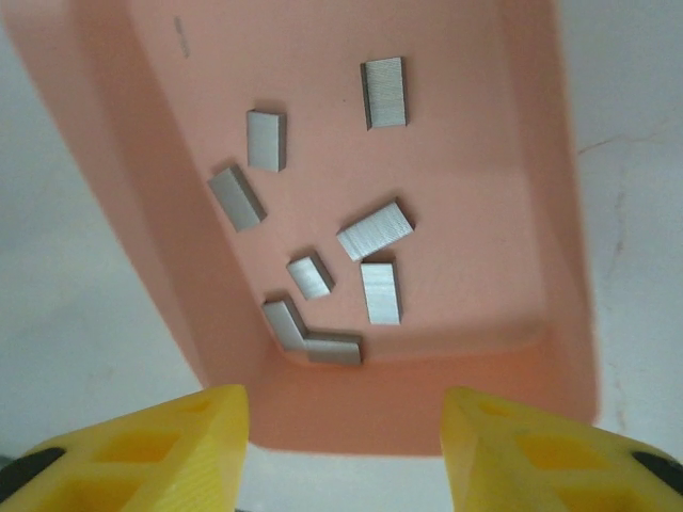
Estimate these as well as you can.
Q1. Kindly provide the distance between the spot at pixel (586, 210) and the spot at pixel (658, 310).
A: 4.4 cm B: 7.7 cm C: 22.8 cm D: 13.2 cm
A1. A

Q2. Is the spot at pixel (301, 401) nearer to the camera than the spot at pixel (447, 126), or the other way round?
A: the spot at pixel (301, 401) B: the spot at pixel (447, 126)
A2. B

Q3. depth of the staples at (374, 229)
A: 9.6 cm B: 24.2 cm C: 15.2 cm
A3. C

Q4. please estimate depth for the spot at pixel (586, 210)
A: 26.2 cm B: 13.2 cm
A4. B

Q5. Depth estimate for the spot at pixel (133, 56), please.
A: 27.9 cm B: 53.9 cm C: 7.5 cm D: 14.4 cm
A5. D

